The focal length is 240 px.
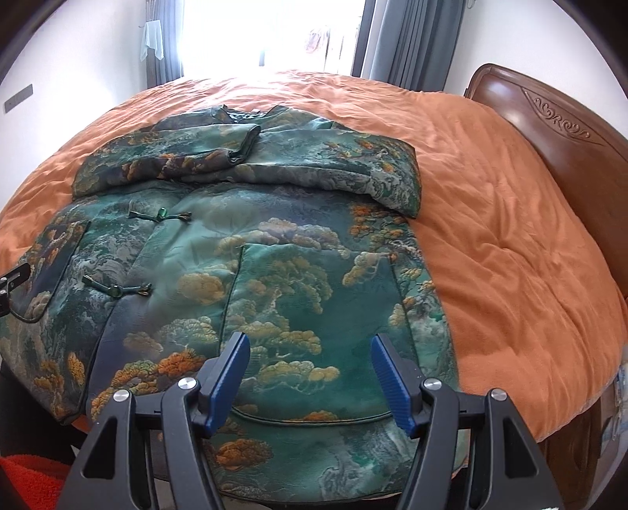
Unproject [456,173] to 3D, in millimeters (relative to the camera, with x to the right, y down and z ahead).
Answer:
(321, -212, 425)

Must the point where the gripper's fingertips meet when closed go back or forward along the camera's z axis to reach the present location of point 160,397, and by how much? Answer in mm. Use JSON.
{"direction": "back", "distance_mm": 63}

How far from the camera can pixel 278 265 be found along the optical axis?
0.19 metres

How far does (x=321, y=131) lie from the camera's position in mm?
349

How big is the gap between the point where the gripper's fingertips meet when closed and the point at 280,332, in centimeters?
3.8

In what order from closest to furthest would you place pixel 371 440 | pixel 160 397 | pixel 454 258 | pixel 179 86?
pixel 160 397, pixel 371 440, pixel 454 258, pixel 179 86

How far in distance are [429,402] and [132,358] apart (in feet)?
0.57

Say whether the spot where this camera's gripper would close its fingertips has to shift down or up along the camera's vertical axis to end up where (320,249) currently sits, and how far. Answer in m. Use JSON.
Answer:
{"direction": "up", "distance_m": 0.055}

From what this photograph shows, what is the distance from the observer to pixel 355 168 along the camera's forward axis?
0.880 feet

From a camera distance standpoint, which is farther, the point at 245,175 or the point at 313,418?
the point at 245,175

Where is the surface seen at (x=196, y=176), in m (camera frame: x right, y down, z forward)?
(-0.141, -0.117, 0.262)

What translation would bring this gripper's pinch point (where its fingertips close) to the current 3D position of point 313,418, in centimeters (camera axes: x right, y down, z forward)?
(0.1, 5.5, -0.1)

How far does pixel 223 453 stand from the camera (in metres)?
0.11

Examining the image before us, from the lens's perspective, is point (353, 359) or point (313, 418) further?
point (353, 359)

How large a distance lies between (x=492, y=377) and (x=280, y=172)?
0.32 meters

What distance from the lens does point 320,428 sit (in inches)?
4.96

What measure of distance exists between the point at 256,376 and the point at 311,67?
9.577 feet

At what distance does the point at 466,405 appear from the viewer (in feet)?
0.21

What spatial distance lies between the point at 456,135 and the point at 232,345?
0.93m

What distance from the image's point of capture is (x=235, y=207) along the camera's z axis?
227 millimetres

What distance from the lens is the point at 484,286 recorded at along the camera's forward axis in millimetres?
240

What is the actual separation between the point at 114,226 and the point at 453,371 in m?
0.35

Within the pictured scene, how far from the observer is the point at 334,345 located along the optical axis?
0.530ft

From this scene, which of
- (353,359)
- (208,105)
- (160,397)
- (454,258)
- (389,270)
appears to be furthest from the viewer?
(208,105)

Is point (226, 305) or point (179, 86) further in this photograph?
point (179, 86)

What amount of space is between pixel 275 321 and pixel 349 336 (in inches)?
2.12

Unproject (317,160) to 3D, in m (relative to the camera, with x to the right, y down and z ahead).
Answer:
(0.010, -0.140, 0.285)
